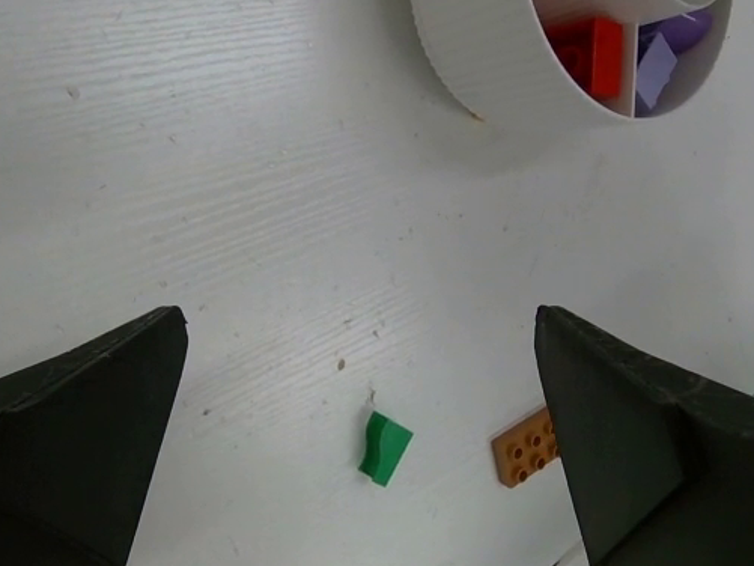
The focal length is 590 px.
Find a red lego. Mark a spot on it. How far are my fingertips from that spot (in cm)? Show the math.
Where the fingertips would meet: at (355, 319), depth ≈ 14.9 cm
Red lego: at (587, 44), depth ≈ 25.2 cm
Ahead = object depth - fingertip depth = 25.2 - 14.9 = 10.3 cm
Right of the fingertips ≈ 9.6 cm
Down from the fingertips ≈ -10.7 cm
Total distance = √(ahead² + right² + down²) = √(10.3² + 9.6² + (-10.7)²) = 17.7 cm
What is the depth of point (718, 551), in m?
0.07
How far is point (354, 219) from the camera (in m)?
0.30
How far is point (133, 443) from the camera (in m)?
0.12
